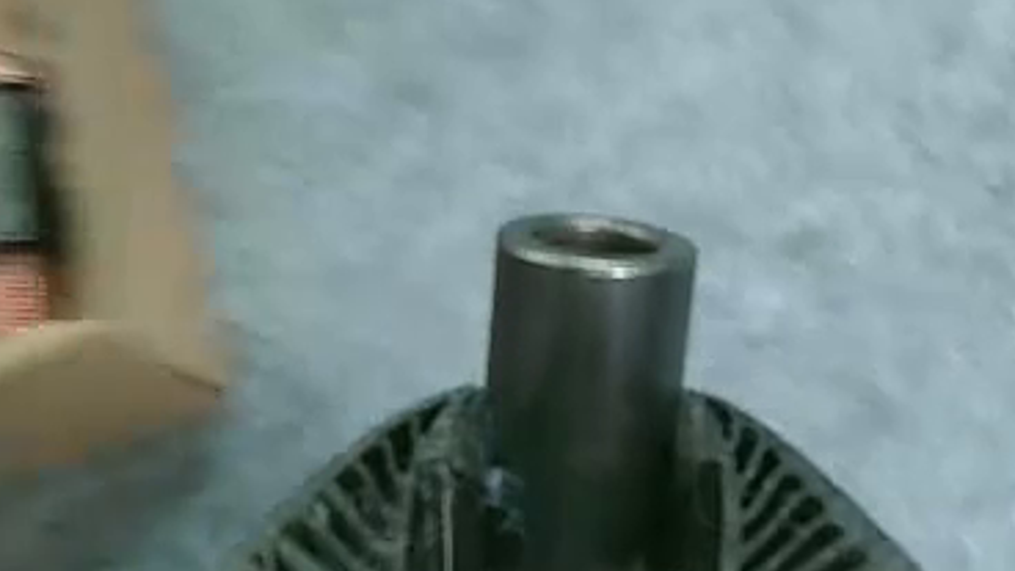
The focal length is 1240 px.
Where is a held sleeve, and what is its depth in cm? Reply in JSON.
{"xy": [591, 337], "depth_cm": 11.5}
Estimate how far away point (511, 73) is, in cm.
26.0
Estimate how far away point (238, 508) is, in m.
0.24
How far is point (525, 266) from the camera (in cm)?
11.6
